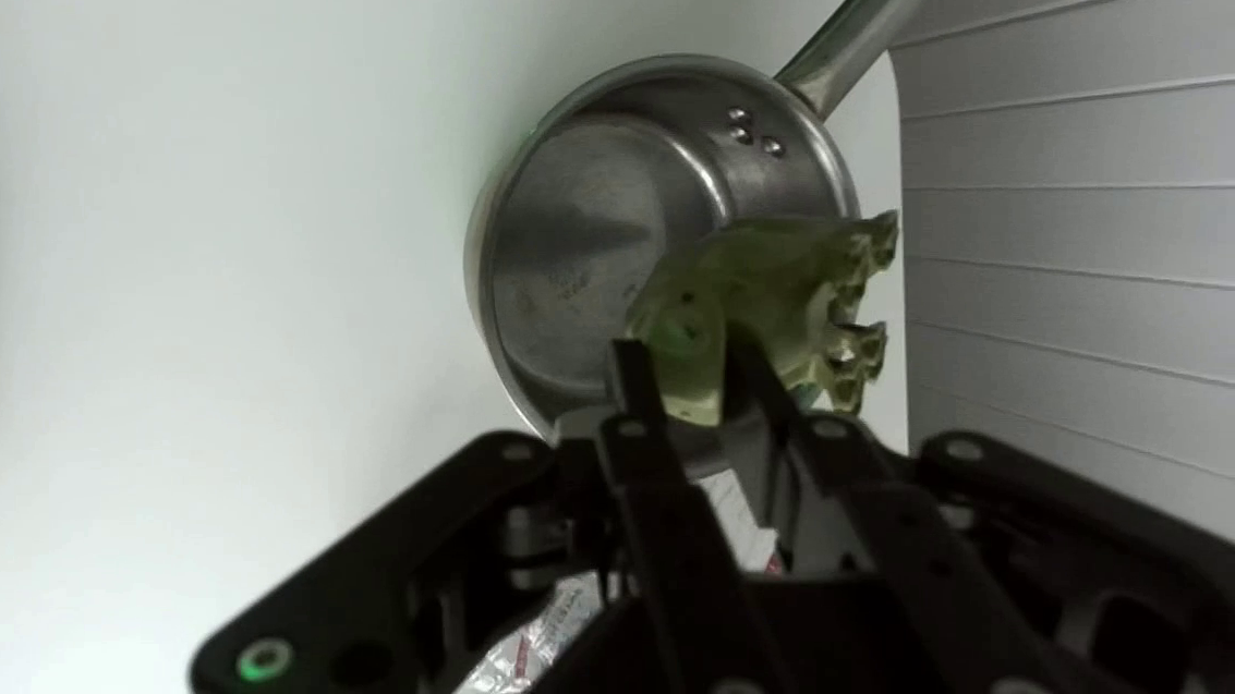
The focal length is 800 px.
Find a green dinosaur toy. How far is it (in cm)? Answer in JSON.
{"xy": [772, 276], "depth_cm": 17.5}
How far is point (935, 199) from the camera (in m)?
0.810
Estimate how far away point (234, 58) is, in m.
0.297
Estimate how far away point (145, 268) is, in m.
0.298
